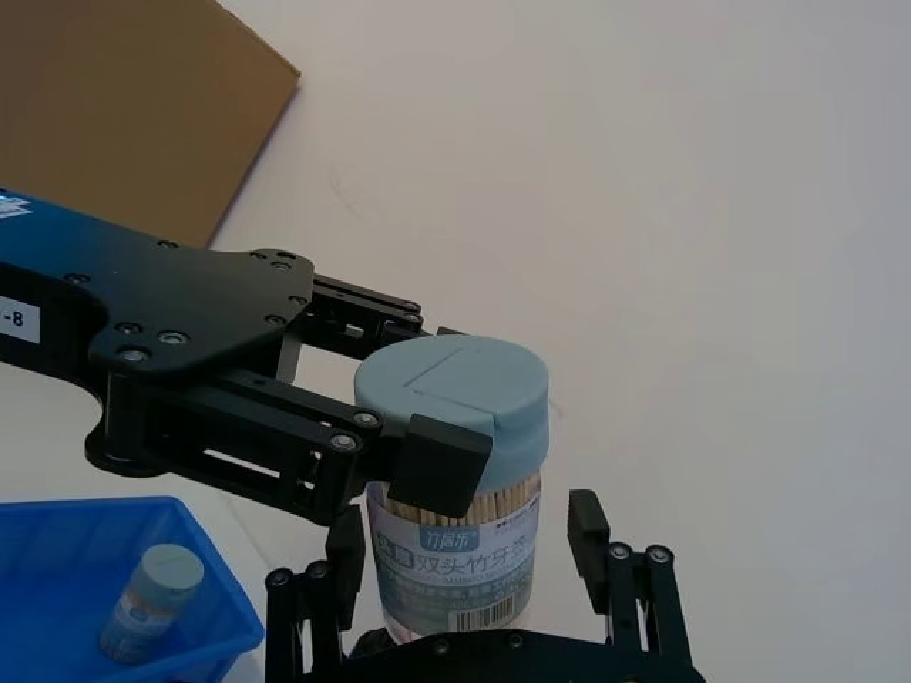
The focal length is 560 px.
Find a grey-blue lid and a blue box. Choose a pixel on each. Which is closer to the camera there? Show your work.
Grey-blue lid: pixel (481, 384), depth ~ 12.3 cm
Blue box: pixel (71, 554), depth ~ 47.9 cm
Depths: 12.3 < 47.9
Closer: grey-blue lid
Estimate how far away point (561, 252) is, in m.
0.52
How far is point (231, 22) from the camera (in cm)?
68.2
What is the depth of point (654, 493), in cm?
43.9
